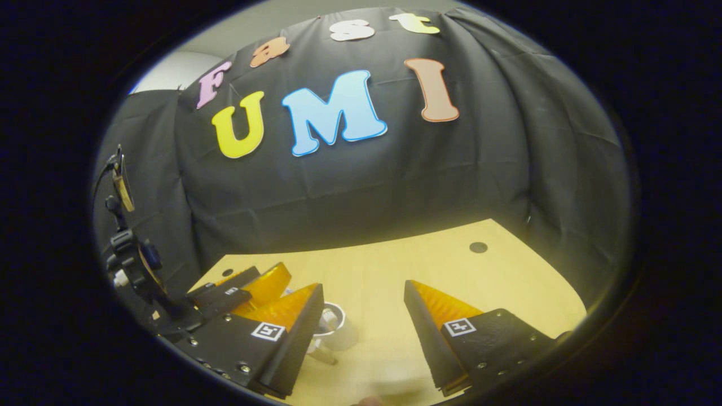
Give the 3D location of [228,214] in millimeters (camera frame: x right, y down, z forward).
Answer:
(-617, -34, 738)

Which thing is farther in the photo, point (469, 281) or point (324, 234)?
point (324, 234)

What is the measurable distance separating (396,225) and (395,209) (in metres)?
0.068

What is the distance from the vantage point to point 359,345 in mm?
234

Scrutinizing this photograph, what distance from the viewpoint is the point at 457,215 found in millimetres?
588

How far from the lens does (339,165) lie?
57.0 cm

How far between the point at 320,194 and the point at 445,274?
0.478 m

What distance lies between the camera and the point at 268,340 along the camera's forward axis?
5.8 cm

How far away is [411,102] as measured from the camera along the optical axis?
0.438m

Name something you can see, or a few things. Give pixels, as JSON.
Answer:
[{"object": "cup", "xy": [334, 330]}]

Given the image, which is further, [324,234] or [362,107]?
[324,234]

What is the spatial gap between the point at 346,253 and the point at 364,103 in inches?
20.56

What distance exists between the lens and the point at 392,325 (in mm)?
265

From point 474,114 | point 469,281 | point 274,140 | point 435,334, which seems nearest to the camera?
point 435,334

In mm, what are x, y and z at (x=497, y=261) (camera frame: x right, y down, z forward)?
(325, 108, 331)

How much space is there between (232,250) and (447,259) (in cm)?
100.4

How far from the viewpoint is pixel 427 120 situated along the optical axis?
460 millimetres

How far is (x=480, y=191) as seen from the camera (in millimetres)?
534
